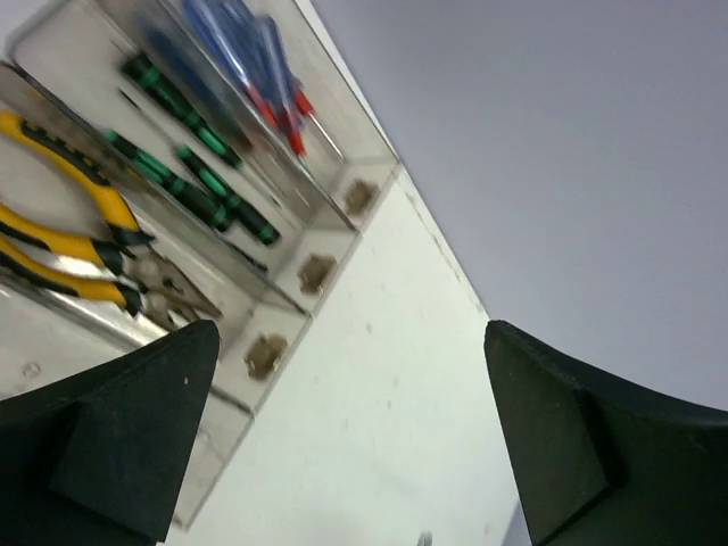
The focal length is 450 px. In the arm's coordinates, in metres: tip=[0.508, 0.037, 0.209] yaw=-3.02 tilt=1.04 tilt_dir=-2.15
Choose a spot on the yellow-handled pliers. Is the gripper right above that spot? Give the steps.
Yellow-handled pliers: pixel (163, 290)
Where the gripper would land: (134, 273)
Offset right in the picture: about 0.018 m
Offset up in the picture: about -0.014 m
Picture right, in the arm's axes = (cos(yaw), sin(yaw)) = (cos(-3.02), sin(-3.02)) = (-0.993, -0.121)
Picture up, in the arm's axes = (-sin(yaw), cos(yaw)) = (0.121, -0.993)
Move = offset right * picture right + offset up * picture up = 0.018 * (-0.993, -0.121) + (-0.014) * (0.121, -0.993) = (-0.020, 0.012) m
New position = tip + move = (0.508, 0.037) + (-0.020, 0.012) = (0.488, 0.049) m
Length of the move = sqrt((-0.020)^2 + 0.012^2) = 0.023 m
Lined up (within 0.02 m)? 0.023 >= 0.02, so no
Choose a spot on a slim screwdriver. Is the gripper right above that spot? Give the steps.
Slim screwdriver: pixel (246, 213)
Where the gripper would land: (134, 273)
Offset right in the picture: about 0.084 m
Offset up in the picture: about 0.035 m
Picture right, in the arm's axes = (cos(yaw), sin(yaw)) = (cos(-3.02), sin(-3.02)) = (-0.993, -0.121)
Picture up, in the arm's axes = (-sin(yaw), cos(yaw)) = (0.121, -0.993)
Move = offset right * picture right + offset up * picture up = 0.084 * (-0.993, -0.121) + 0.035 * (0.121, -0.993) = (-0.079, -0.045) m
New position = tip + move = (0.508, 0.037) + (-0.079, -0.045) = (0.429, -0.008) m
Length of the move = sqrt((-0.079)^2 + (-0.045)^2) = 0.091 m
Lined up (within 0.02 m)? 0.091 >= 0.02, so no
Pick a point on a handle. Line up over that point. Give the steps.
Handle: pixel (66, 158)
Where the gripper would land: (134, 273)
Offset right in the picture: about -0.033 m
Offset up in the picture: about 0.067 m
Picture right, in the arm's axes = (cos(yaw), sin(yaw)) = (cos(-3.02), sin(-3.02)) = (-0.993, -0.121)
Picture up, in the arm's axes = (-sin(yaw), cos(yaw)) = (0.121, -0.993)
Move = offset right * picture right + offset up * picture up = -0.033 * (-0.993, -0.121) + 0.067 * (0.121, -0.993) = (0.041, -0.063) m
New position = tip + move = (0.508, 0.037) + (0.041, -0.063) = (0.549, -0.026) m
Length of the move = sqrt(0.041^2 + (-0.063)^2) = 0.075 m
Lined up before the move (within 0.02 m)? 0.075 >= 0.02, so no
